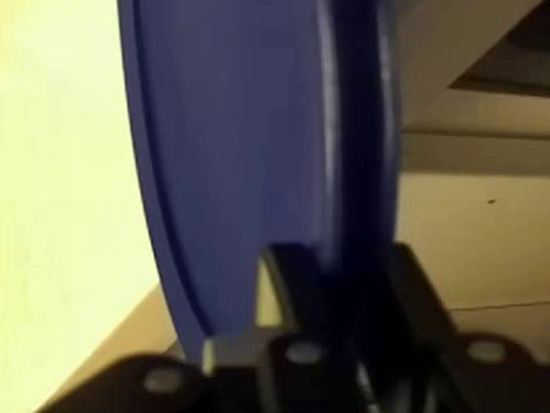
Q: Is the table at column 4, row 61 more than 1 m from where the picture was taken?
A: no
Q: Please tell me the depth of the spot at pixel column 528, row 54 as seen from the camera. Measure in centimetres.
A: Close to 40.8 cm.
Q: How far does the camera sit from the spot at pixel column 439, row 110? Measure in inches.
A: Maybe 16.2 in.
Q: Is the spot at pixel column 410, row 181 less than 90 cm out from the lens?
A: yes
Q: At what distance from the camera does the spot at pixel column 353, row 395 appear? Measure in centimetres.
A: The spot at pixel column 353, row 395 sits about 12.0 cm away.
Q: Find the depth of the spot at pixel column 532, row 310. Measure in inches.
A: About 26.6 in.
